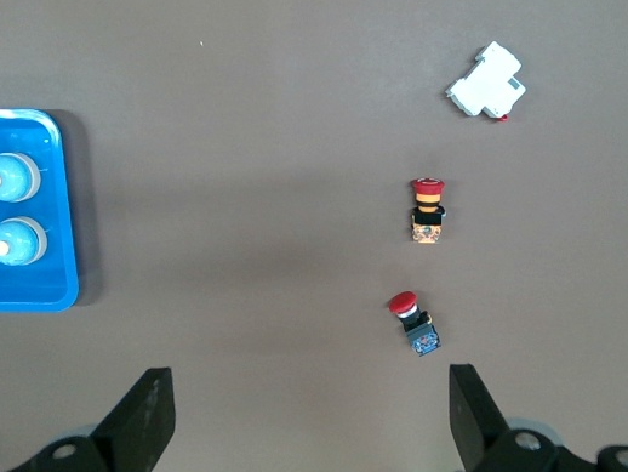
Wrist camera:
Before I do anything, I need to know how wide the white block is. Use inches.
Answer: 3.3 inches
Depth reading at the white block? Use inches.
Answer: 21.2 inches
